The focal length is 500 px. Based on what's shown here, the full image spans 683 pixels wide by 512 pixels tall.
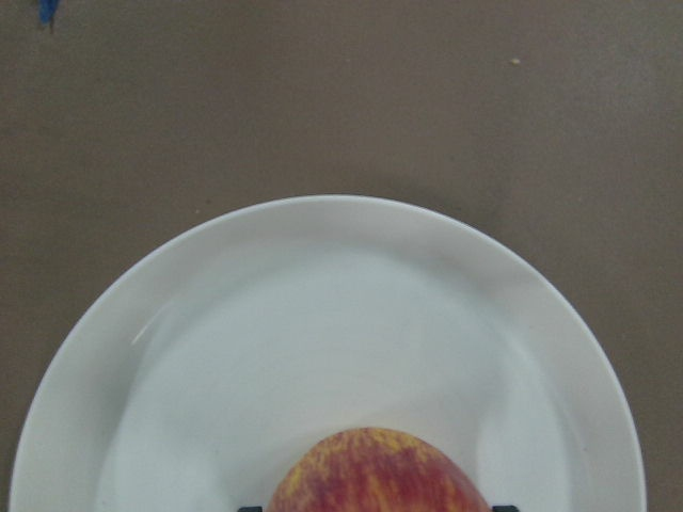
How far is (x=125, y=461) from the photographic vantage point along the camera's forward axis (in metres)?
0.162

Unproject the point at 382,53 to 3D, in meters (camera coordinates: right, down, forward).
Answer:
(0.015, -0.075, 0.183)

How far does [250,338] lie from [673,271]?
155mm

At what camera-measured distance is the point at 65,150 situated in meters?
0.176

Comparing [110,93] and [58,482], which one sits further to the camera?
[110,93]

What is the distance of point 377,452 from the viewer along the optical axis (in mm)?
148

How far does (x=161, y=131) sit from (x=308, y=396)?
0.351 ft

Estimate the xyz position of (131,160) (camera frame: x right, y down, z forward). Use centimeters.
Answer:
(-7.5, -3.5, 17.6)

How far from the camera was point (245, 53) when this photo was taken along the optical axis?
0.593 feet

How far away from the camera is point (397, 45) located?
0.601 ft

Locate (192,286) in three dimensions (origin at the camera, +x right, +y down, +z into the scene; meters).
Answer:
(-0.049, 0.009, 0.163)

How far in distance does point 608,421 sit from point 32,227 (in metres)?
0.205

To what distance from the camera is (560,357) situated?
6.39 inches

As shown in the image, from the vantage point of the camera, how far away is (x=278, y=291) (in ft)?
0.554

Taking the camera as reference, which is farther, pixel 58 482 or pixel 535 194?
pixel 535 194

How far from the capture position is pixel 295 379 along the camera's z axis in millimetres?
168

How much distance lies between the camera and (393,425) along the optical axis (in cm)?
16.8

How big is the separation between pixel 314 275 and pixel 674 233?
0.133 m

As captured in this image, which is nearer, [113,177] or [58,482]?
[58,482]

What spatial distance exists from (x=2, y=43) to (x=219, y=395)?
14.9 cm

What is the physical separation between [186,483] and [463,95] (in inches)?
6.56
